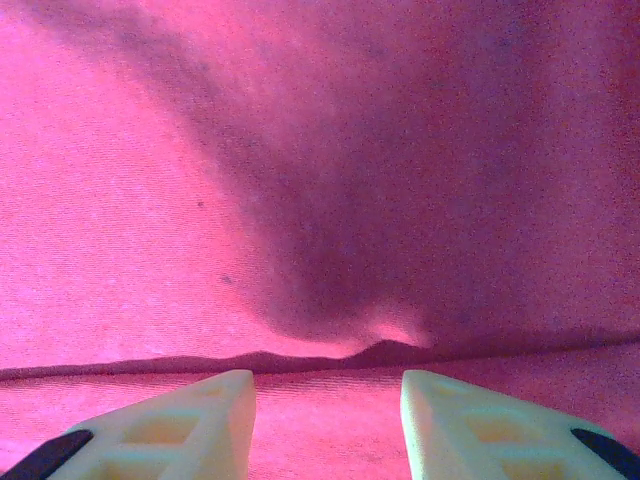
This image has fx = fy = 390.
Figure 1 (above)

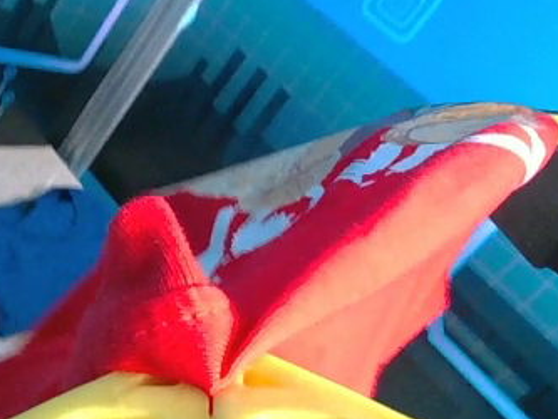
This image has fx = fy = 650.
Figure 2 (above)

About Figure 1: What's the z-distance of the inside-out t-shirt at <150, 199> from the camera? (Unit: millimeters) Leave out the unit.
109
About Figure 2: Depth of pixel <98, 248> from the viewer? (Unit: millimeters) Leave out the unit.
791
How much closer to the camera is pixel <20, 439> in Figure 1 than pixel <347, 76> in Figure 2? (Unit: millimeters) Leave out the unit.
663
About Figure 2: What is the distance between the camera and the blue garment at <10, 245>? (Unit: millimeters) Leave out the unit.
682
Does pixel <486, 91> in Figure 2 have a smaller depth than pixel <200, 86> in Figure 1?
no
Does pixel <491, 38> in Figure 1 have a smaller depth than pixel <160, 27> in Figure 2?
yes
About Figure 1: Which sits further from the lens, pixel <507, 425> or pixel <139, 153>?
pixel <139, 153>
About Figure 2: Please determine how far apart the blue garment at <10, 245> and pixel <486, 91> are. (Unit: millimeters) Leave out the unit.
546
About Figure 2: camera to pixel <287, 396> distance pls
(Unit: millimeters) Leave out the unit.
78
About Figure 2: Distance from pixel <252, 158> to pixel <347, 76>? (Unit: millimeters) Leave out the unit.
168
